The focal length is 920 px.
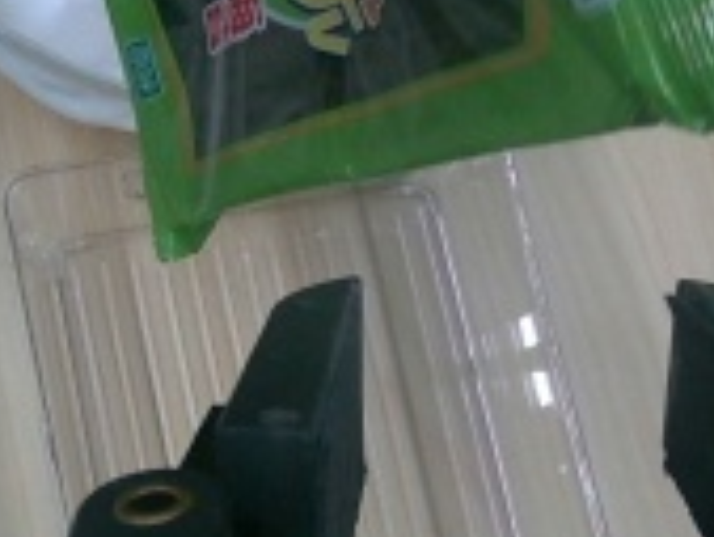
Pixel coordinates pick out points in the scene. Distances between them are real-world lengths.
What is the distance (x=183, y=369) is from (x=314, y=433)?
0.28 meters

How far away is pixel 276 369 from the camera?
82mm

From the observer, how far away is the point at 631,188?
39.2cm

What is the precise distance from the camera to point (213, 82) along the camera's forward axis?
0.19 m

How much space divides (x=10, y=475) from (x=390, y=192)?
174mm

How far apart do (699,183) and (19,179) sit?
11.00 inches

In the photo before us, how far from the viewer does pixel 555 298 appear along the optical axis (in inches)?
14.73

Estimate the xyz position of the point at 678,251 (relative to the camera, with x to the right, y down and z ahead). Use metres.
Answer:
(0.140, -0.007, 0.388)

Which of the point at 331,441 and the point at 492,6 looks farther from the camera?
the point at 492,6

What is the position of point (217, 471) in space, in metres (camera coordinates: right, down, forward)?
(-0.011, 0.016, 0.073)

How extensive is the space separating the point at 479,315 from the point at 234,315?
0.316 feet

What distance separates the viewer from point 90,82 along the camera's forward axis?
0.931 ft

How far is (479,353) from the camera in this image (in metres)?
0.36

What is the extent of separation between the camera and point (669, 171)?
397 millimetres

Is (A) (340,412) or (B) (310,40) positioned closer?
(A) (340,412)

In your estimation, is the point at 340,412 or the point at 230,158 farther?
the point at 230,158

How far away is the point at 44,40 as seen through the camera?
335 mm
